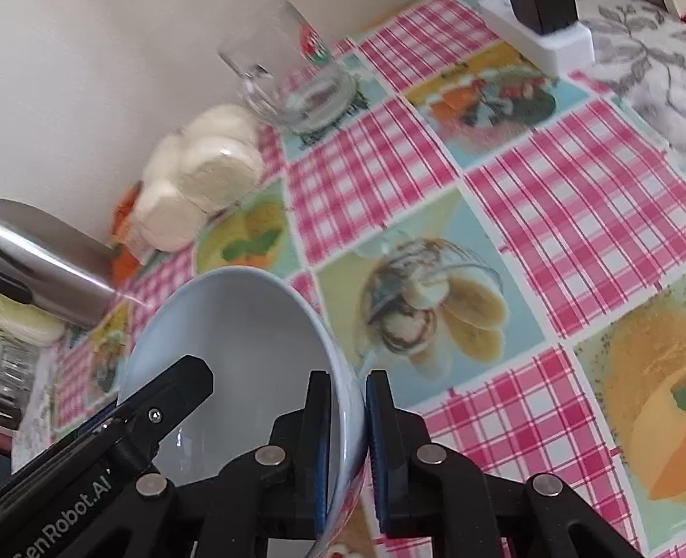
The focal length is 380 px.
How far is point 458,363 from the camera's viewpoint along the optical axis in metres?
0.189

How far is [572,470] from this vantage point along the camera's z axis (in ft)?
0.445

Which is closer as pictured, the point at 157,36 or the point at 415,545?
the point at 415,545

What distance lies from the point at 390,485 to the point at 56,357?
0.687 m

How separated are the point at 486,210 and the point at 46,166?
61.3cm

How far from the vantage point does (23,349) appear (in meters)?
0.524

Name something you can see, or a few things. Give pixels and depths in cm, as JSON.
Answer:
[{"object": "pale blue bowl", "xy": [245, 348], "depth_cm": 14.9}, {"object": "bench", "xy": [561, 243], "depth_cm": 18.3}]

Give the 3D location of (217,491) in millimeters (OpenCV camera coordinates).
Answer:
(-25, 42, 63)

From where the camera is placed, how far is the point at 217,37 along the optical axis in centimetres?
40.1

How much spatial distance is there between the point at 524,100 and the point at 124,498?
30.1 centimetres

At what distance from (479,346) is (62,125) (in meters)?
0.589

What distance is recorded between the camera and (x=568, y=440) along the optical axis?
0.143 meters

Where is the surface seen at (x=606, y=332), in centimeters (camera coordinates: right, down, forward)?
(12.9, 2.6, 15.2)

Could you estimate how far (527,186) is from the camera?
207 millimetres

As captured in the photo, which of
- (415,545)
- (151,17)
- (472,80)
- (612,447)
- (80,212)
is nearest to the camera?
(612,447)

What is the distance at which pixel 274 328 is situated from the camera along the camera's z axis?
5.65 inches

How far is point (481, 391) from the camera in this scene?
0.176 m
